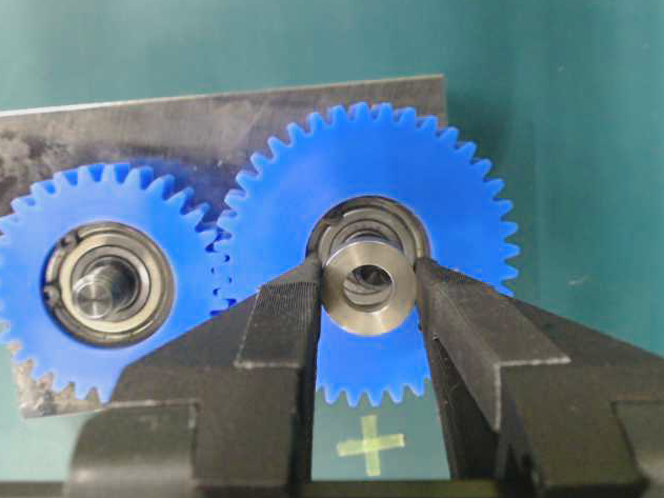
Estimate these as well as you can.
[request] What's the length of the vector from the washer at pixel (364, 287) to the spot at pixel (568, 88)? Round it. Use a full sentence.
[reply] The washer at pixel (364, 287) and the spot at pixel (568, 88) sit about 13 cm from each other.
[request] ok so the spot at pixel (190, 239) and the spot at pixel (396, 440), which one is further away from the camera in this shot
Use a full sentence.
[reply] Of the spot at pixel (190, 239) and the spot at pixel (396, 440), the more remote from the camera is the spot at pixel (396, 440).
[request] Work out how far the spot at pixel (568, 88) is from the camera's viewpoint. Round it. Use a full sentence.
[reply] The distance between the lens and the spot at pixel (568, 88) is 25 cm.
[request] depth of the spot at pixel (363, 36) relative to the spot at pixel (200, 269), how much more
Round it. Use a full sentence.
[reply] The extra depth of the spot at pixel (363, 36) over the spot at pixel (200, 269) is 6 cm.
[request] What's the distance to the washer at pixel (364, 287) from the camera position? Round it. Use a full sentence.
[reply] The washer at pixel (364, 287) appears at a camera distance of 17 cm.
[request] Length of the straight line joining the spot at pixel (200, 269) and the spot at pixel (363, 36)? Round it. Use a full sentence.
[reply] The spot at pixel (200, 269) and the spot at pixel (363, 36) are 11 cm apart.
